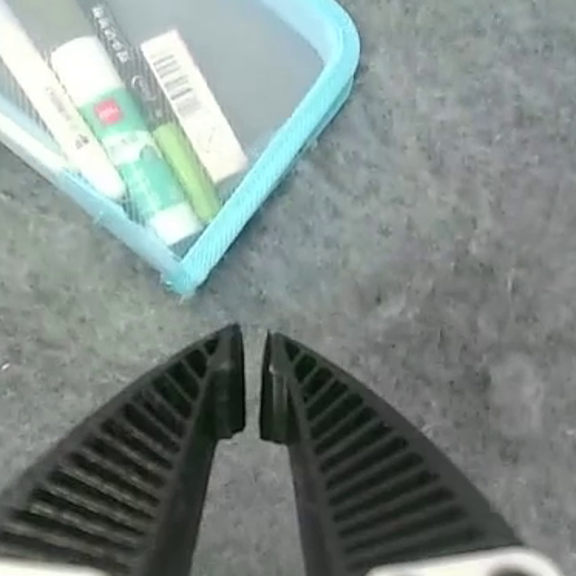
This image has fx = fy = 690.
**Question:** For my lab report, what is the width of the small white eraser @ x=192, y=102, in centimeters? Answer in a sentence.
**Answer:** For the small white eraser @ x=192, y=102, the width is 1.7cm.

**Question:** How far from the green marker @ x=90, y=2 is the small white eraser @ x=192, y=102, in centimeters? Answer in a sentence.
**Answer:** The estimated distance from the green marker @ x=90, y=2 to the small white eraser @ x=192, y=102 is 5.5cm.

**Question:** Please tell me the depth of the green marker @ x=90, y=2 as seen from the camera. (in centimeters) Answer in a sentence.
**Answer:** From where the picture was taken, the green marker @ x=90, y=2 is about 27.3cm away.

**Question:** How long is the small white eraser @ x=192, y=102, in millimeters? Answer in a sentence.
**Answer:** At full length, the small white eraser @ x=192, y=102 measures close to 63mm.

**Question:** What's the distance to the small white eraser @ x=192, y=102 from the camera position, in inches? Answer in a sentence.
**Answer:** The camera is separated from the small white eraser @ x=192, y=102 by 10.9in.

